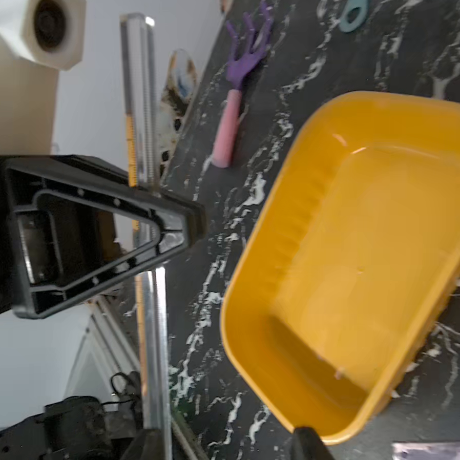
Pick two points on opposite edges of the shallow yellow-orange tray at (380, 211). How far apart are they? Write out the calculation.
Real size: about 25.4 cm
Opposite edges: (268, 405), (438, 100)
Size in the image = sqrt((438 - 268)^2 + (405 - 100)^2) = 349 px
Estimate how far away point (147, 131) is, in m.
0.158
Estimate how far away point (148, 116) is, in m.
0.156
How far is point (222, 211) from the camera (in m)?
0.492
